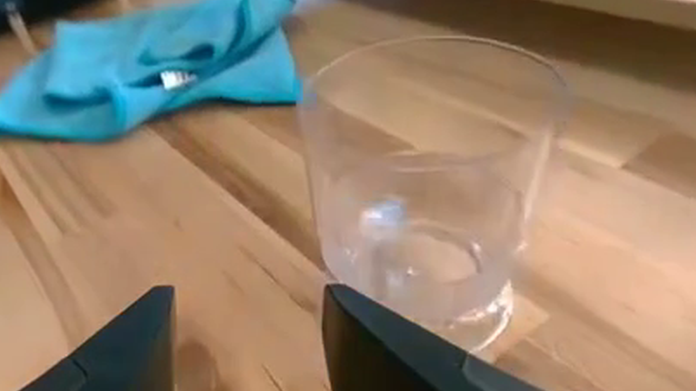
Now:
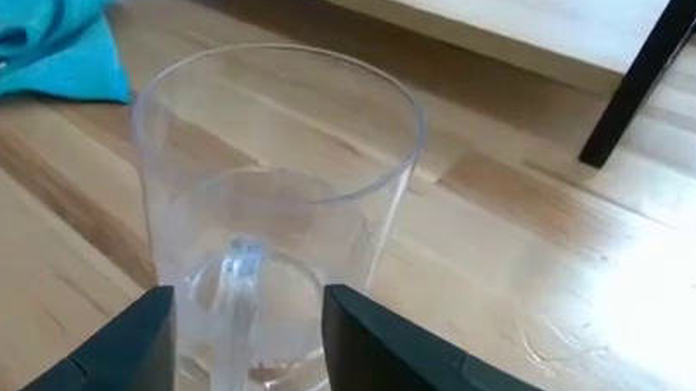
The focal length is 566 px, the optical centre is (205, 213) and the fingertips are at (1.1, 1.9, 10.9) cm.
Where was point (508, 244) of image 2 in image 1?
out of view
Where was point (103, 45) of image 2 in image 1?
[279, 54]
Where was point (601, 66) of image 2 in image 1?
out of view
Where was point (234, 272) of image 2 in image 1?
[390, 245]
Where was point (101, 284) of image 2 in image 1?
[273, 256]
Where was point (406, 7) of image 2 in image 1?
out of view
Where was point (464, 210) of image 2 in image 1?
[654, 194]
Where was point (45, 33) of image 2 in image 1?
[229, 47]
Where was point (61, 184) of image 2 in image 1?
[243, 175]
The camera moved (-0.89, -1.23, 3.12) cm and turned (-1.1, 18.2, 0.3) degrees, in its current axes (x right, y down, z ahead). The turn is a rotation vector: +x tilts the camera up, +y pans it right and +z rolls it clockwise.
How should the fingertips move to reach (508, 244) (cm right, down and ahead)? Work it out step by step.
Same point in image 1: out of view, so can't triangulate
Depth: about 22.6 cm
Right of the camera = (x - centre x) * depth / focal length = (508 - 205) * 22.6 / 566 = 12.1 cm
Down from the camera = (y - centre y) * depth / focal length = (244 - 213) * 22.6 / 566 = 1.2 cm
Offset = (right, down, depth) - fingertips = (12.1, 1.2, 22.6) - (1.1, 1.9, 10.9) = (11.0, -0.7, 11.7) cm
Would the fingertips close on that exact spot? no
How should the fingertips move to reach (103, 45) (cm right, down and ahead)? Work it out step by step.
Same point in image 1: (279, 54)
Lens distortion: small
Corrected for the turn = (279, 54) rotated by (1.1, -18.2, -0.3) degrees = (97, 41)
Shift in x = 97 - 103 = -6 px, too small to triangulate
Depth: about 32.8 cm
Right of the camera = (x - centre x) * depth / focal length = (103 - 205) * 32.8 / 566 = -5.9 cm
Down from the camera = (y - centre y) * depth / focal length = (45 - 213) * 32.8 / 566 = -9.7 cm
Offset = (right, down, depth) - fingertips = (-5.9, -9.7, 32.8) - (1.1, 1.9, 10.9) = (-7.0, -11.6, 21.9) cm
Would the fingertips close on that exact spot? no
